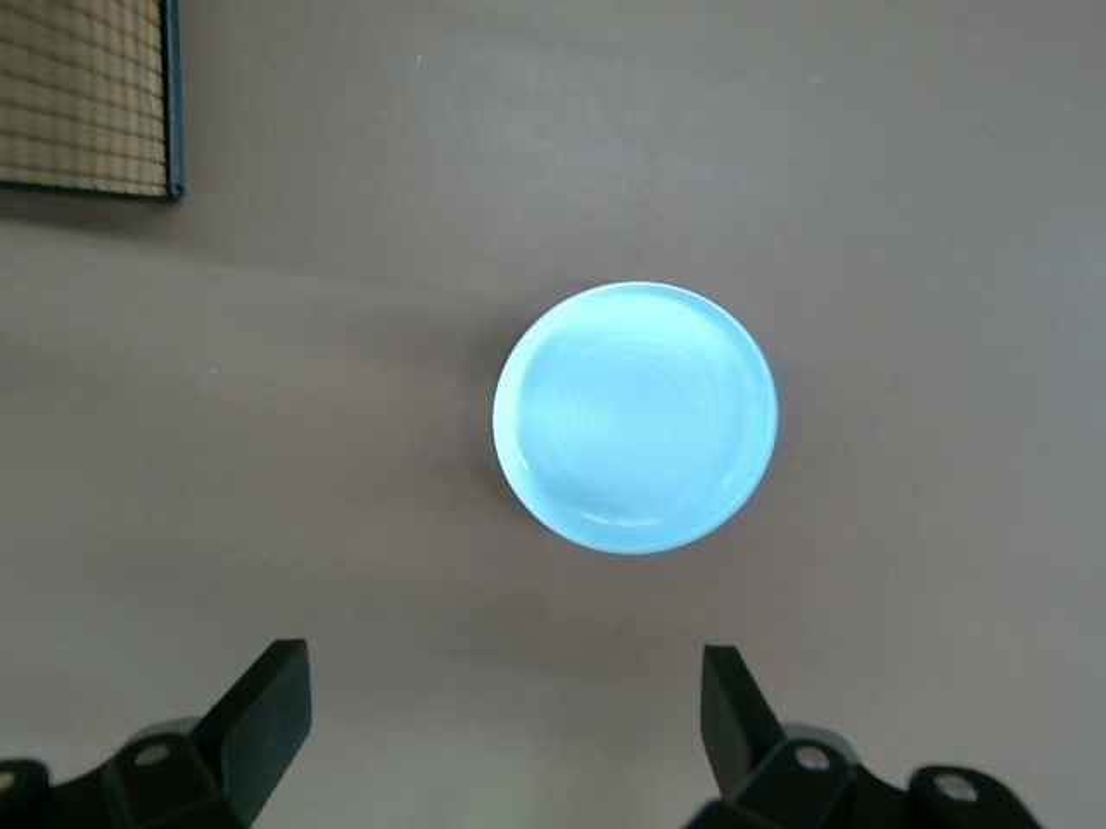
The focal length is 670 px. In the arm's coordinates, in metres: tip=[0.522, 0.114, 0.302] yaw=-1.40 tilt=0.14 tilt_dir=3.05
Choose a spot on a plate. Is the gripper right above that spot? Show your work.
Plate: at (635, 406)
Spot straight below the gripper: (552, 397)
Offset right in the image ≈ 0.056 m
Offset up in the image ≈ -0.007 m
Image right, in the arm's axes = (cos(yaw), sin(yaw)) = (cos(-1.40), sin(-1.40)) = (0.170, -0.985)
Image up, in the arm's axes = (-sin(yaw), cos(yaw)) = (0.985, 0.170)
Move = offset right × image right + offset up × image up = 0.056 × (0.170, -0.985) + (-0.007) × (0.985, 0.170) = (0.003, -0.056) m
Target = tip + move = (0.522, 0.114) + (0.003, -0.056) = (0.525, 0.058) m
Length of the move = √(0.003² + (-0.056)²) = 0.056 m
Lined up (within 0.02 m)? 0.056 ≥ 0.02, so no
